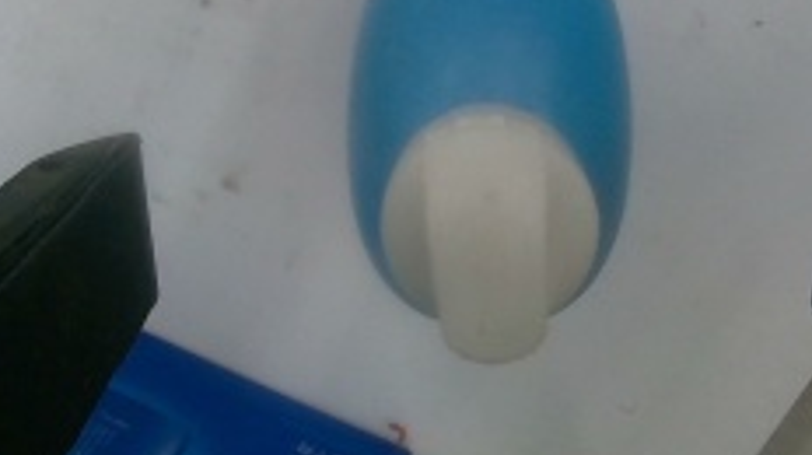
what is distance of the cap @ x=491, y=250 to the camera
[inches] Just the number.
4.1

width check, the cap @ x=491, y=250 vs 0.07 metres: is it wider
no

